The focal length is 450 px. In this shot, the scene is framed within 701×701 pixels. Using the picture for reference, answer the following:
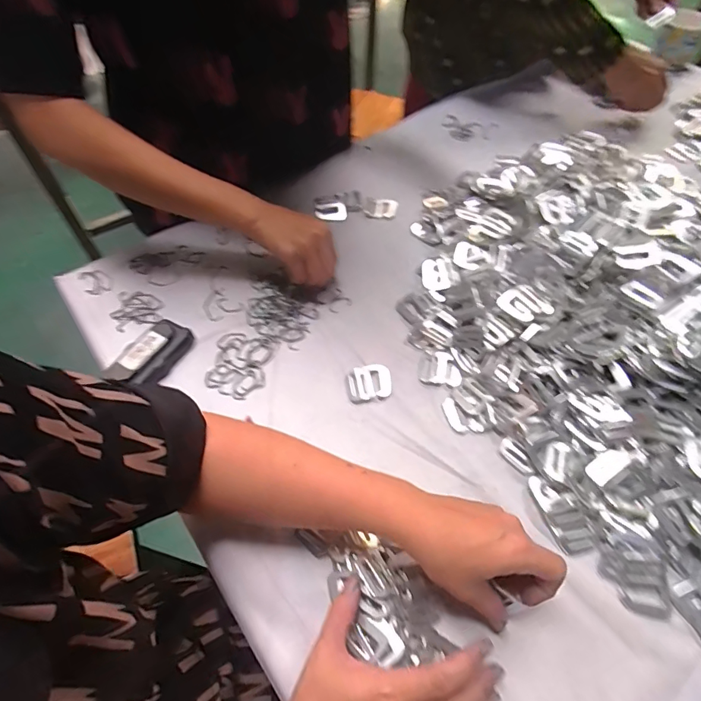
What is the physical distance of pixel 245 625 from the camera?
0.36 m

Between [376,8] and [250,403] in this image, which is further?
[376,8]

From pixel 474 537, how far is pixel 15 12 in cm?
79.5

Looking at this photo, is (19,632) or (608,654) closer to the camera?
(19,632)

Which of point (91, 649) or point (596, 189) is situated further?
point (596, 189)

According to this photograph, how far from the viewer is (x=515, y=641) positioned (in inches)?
14.10

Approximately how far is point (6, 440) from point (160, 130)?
0.54 m

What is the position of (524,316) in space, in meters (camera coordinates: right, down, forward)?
(0.193, -0.038, 0.496)

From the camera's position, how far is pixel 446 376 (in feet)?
1.62

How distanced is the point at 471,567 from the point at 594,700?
151 millimetres

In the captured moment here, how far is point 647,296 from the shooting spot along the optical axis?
45.6 cm

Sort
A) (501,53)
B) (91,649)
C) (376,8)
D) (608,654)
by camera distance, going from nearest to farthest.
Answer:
1. (91,649)
2. (608,654)
3. (501,53)
4. (376,8)

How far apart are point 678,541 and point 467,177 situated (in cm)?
54.2

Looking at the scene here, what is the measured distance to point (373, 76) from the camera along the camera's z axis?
184.7 cm

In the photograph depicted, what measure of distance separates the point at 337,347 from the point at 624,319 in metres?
0.30

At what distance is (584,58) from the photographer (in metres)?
0.75

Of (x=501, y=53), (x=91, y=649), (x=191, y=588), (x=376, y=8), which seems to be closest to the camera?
(x=91, y=649)

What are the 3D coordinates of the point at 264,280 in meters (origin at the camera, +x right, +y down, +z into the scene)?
(-0.108, -0.089, 0.565)

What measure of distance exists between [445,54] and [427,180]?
31.9 centimetres

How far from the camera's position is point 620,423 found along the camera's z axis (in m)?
0.43

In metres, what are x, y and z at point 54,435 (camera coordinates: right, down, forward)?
(-0.135, 0.039, 0.205)

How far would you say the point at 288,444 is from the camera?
0.35 metres

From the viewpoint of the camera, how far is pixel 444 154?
750mm
